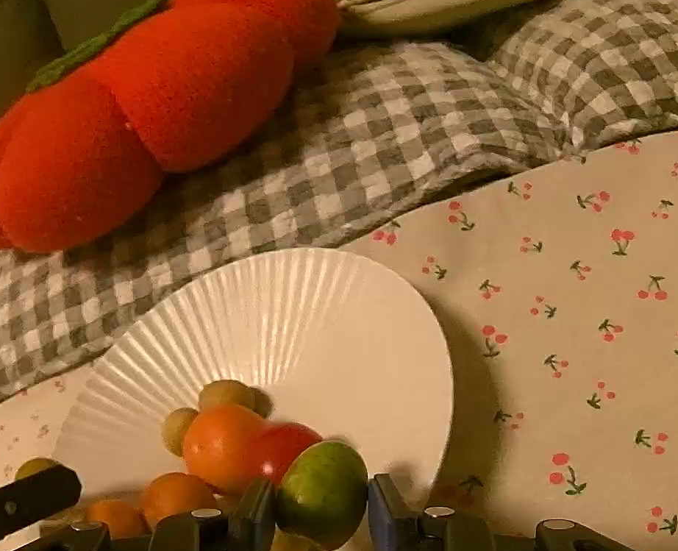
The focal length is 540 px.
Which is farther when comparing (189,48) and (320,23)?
(320,23)

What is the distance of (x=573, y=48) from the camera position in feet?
1.127

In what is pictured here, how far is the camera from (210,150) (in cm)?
34.4

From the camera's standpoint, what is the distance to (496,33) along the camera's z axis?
46.0cm

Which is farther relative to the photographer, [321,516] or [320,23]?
[320,23]

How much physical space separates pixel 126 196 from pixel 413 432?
0.244m

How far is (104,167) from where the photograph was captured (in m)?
0.320

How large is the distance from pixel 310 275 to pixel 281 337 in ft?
0.115

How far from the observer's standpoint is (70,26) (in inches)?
29.34

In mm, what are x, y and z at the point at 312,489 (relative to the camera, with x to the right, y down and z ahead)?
(-7, 52, 128)

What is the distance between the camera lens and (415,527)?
9.3 cm

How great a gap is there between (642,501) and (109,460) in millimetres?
250

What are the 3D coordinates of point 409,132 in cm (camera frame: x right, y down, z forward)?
(4.5, -9.1, 33.7)

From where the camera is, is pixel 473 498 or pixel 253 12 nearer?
pixel 473 498

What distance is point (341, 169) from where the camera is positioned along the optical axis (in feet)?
1.117

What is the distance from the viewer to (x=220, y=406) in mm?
232

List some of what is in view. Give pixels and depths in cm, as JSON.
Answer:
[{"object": "green lime-like fruit", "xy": [323, 494], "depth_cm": 12.7}]

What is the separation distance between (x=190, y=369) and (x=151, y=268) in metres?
0.100
